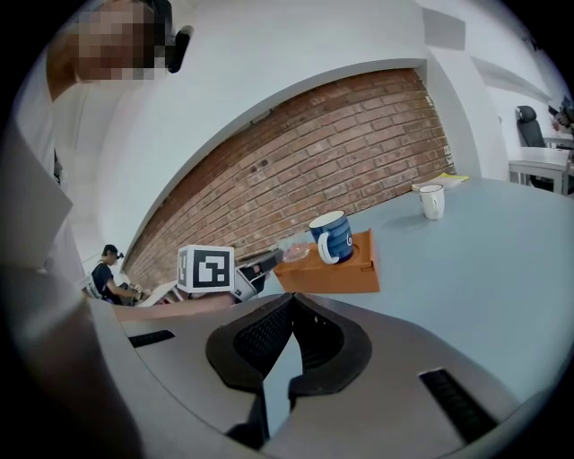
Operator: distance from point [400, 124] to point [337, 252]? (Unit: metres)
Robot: The vector from point [400, 124] to point [337, 252] has a length of 0.775 metres.
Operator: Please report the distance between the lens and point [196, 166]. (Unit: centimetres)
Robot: Looking through the camera, point [196, 166] is about 72.7 centimetres away.
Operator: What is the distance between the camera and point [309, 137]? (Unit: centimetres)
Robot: Looking through the camera, point [309, 137] is about 58.8 centimetres away.
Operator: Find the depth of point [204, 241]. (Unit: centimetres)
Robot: Seen from the camera, point [204, 241] lies at a depth of 92.5 centimetres.
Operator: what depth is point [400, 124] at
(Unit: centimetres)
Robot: In camera coordinates, point [400, 124] has a depth of 47.2 centimetres.
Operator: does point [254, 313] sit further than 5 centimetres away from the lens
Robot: yes
